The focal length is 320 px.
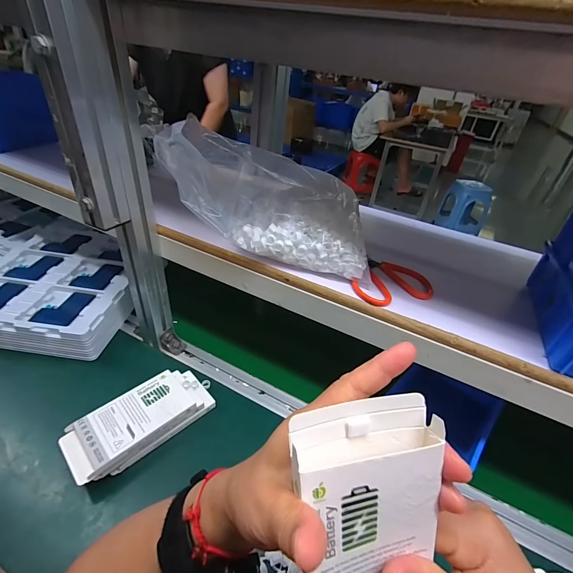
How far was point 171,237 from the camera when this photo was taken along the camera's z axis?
0.465 meters

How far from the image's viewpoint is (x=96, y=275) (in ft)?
2.073

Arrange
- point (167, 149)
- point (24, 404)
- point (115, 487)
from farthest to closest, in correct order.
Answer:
point (24, 404) → point (115, 487) → point (167, 149)

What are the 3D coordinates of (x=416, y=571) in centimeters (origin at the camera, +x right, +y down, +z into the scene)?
(6.8, 15.0, 16.7)

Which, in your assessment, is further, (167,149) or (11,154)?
(11,154)

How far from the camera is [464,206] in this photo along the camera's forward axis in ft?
8.379

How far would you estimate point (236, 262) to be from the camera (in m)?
0.425

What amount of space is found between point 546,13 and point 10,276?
0.803 m

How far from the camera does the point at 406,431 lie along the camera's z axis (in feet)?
0.571

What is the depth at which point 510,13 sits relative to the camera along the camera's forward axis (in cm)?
17.8

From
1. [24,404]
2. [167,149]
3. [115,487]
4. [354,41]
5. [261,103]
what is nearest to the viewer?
[354,41]

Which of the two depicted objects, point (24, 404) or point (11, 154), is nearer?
point (24, 404)

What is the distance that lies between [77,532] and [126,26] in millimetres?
551

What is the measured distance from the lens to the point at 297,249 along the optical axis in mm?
385

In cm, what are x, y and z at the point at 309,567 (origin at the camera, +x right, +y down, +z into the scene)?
(0.8, 10.4, 11.7)

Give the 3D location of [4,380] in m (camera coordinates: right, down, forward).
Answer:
(-0.435, 0.145, 0.488)

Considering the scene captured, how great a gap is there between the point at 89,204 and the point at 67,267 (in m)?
0.336

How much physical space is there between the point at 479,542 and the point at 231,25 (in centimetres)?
42.0

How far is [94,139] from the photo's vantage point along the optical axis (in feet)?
1.118

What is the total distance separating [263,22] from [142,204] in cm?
26.0

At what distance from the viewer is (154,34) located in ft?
1.162

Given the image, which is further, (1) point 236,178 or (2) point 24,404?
(2) point 24,404

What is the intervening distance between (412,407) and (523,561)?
11.6cm
